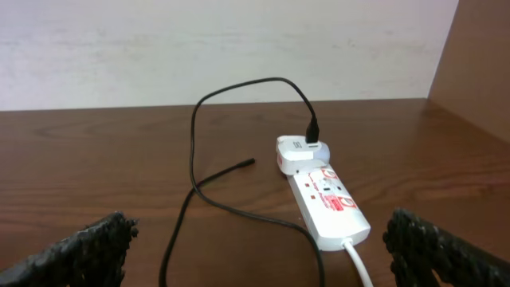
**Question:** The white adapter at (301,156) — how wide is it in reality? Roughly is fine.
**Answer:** Roughly 7 centimeters

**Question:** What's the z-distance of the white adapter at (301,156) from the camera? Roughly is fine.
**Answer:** Roughly 34 centimeters

